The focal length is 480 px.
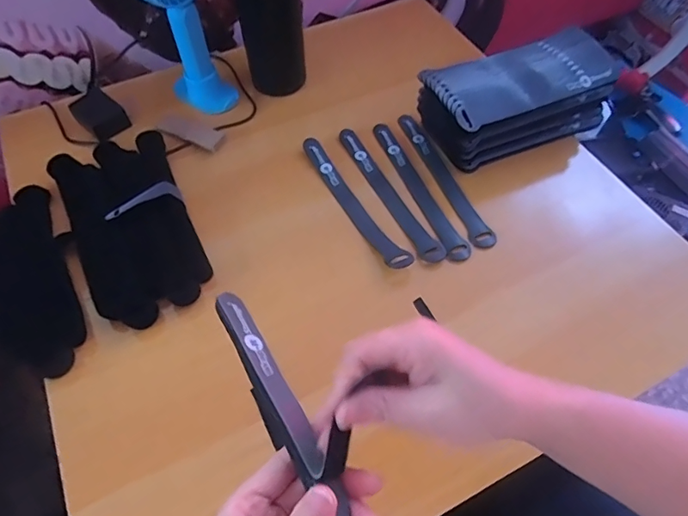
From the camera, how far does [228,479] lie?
382 mm

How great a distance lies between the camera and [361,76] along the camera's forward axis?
2.144 ft

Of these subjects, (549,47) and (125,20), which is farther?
(125,20)

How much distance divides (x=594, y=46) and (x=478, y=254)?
283 millimetres

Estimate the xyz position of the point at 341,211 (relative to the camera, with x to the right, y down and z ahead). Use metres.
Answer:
(-0.002, -0.048, 0.506)

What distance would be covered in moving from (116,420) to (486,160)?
44.9cm

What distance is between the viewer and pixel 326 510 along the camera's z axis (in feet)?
0.772

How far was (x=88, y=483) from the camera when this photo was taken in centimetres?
36.6

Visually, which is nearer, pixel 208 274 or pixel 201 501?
pixel 201 501

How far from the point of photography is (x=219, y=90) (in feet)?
2.009

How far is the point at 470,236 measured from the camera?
1.612 ft

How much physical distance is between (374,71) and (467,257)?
316 mm

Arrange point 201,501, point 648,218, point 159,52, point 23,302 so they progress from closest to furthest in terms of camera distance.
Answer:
point 201,501
point 23,302
point 648,218
point 159,52

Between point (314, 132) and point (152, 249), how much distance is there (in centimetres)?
23.6

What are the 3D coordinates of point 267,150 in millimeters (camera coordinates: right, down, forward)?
(-89, -126, 563)

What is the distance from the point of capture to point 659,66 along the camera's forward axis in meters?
1.147

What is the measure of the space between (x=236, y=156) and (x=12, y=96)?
1.123 ft

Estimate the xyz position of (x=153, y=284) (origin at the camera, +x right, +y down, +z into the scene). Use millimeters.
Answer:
(-178, 24, 449)

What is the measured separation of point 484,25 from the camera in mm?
924

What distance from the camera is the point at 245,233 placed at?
0.501 m

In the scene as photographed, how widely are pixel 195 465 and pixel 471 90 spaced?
1.433 feet

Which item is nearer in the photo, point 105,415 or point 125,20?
point 105,415

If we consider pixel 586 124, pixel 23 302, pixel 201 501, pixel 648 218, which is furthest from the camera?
pixel 586 124
